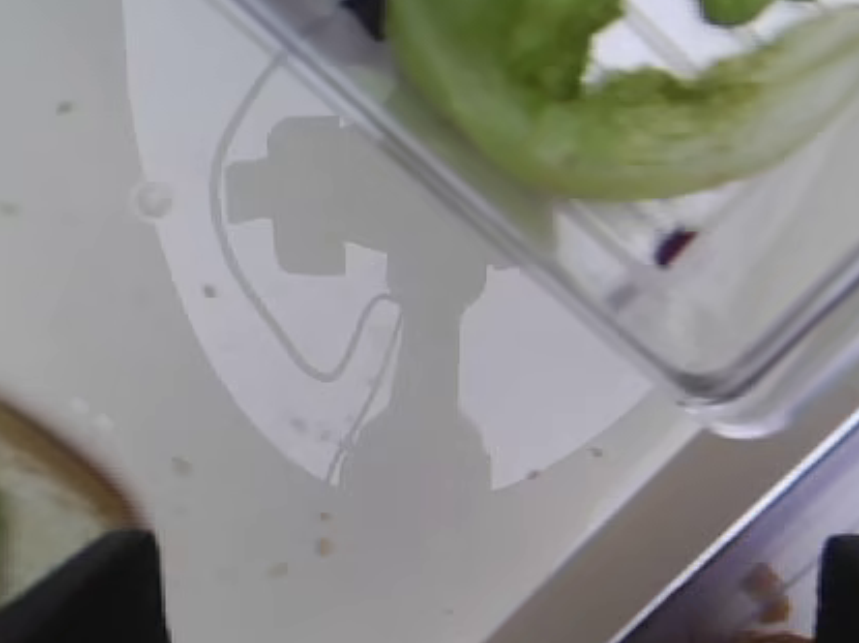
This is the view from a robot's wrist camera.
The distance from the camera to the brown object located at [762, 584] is 23.1 cm.
